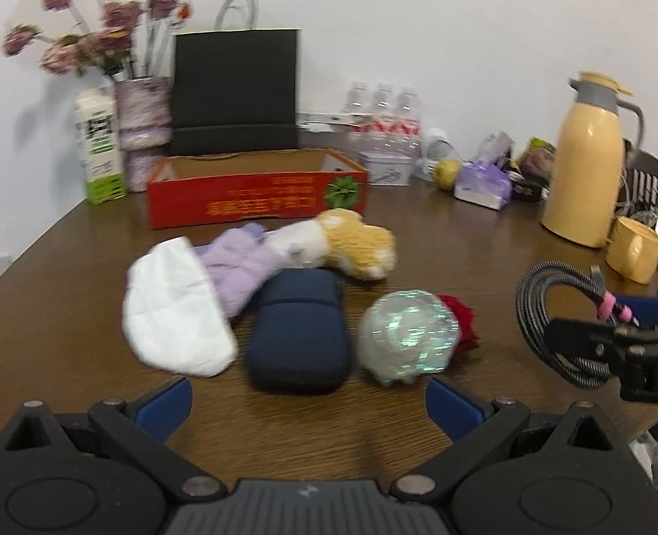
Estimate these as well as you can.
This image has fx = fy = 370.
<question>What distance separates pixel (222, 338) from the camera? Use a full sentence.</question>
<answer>The camera is separated from pixel (222, 338) by 23.9 cm.</answer>
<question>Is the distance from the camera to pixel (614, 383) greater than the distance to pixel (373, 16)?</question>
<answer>Nope</answer>
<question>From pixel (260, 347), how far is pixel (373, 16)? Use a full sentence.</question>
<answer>The distance separating pixel (260, 347) and pixel (373, 16) is roughly 81.2 cm.</answer>
